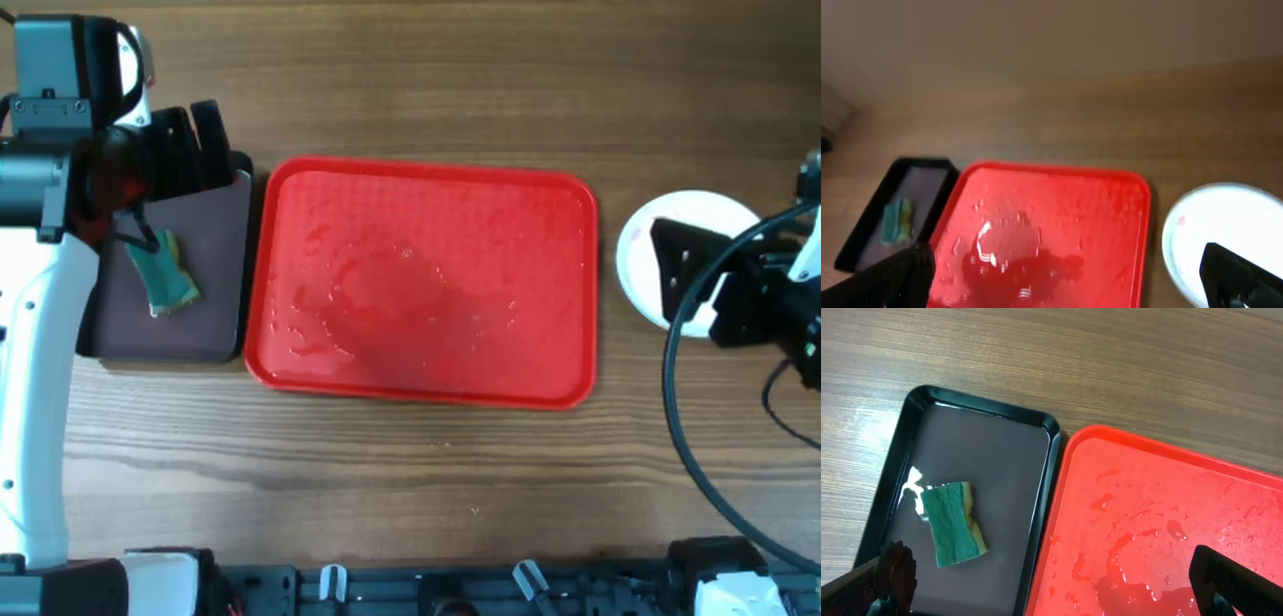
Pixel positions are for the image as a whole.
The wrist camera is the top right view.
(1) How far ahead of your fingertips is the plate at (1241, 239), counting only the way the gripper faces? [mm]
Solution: I'd say 240 millimeters.
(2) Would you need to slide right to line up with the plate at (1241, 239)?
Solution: yes
